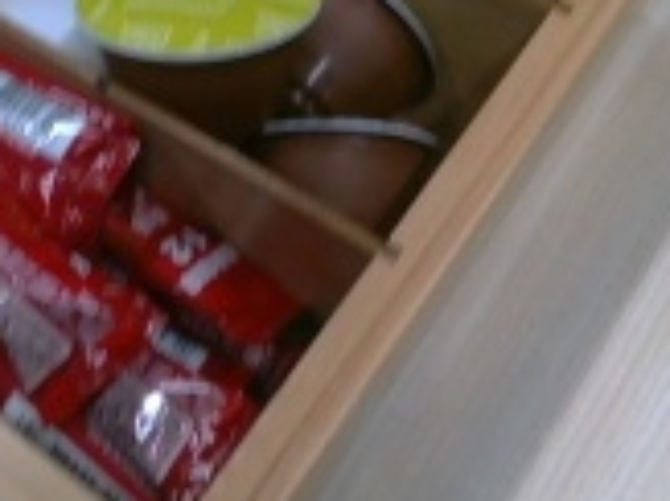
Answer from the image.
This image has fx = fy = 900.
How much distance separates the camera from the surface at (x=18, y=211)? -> 174 millimeters.
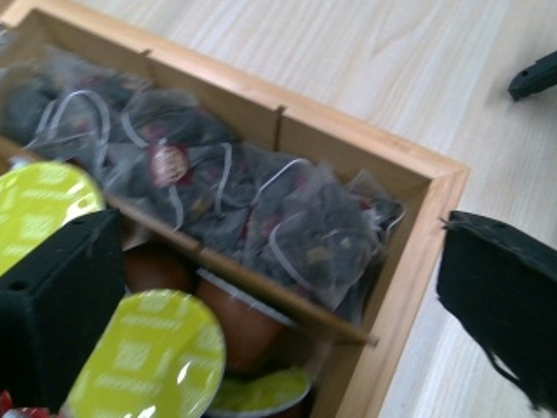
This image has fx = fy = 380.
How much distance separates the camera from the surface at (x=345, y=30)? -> 277 millimeters.
